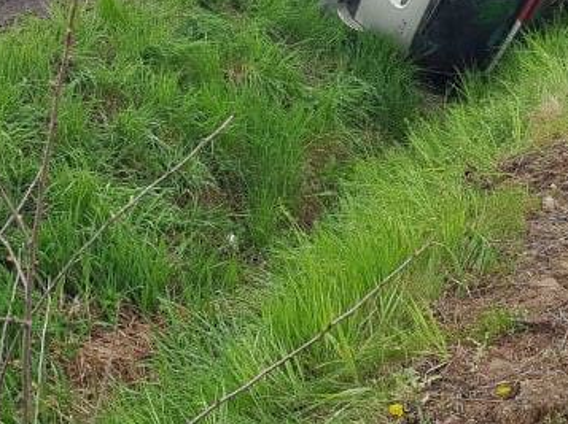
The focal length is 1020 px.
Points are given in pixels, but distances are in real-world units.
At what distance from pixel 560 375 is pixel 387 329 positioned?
618mm

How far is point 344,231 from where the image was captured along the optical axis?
429cm

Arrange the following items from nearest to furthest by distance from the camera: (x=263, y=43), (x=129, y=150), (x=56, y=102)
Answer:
(x=56, y=102)
(x=129, y=150)
(x=263, y=43)

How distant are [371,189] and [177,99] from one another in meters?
1.25

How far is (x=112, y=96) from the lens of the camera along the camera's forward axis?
5321mm

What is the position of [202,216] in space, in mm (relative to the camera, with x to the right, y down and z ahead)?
(-384, 18, 4950)

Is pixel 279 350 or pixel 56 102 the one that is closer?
pixel 56 102

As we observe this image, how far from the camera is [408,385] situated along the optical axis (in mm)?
2781

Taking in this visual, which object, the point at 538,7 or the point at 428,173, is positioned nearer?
the point at 428,173

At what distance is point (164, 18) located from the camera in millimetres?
6051

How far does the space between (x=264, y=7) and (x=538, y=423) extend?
4.48 meters

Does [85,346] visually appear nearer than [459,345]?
No

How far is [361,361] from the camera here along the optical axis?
3015 mm

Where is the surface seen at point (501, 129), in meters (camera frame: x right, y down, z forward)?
(1.06, -0.40, 4.89)

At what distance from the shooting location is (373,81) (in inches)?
248

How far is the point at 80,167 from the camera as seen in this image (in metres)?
4.74

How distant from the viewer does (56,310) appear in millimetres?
3903

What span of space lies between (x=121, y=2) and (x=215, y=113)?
1109 millimetres

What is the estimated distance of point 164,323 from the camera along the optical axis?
4.29 meters

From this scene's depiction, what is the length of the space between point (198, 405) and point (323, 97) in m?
3.00

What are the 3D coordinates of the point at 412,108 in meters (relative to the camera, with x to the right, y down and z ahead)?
(0.81, -0.65, 6.35)

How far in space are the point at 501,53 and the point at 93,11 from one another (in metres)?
2.51

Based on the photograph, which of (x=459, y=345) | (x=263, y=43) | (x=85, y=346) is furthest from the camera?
(x=263, y=43)
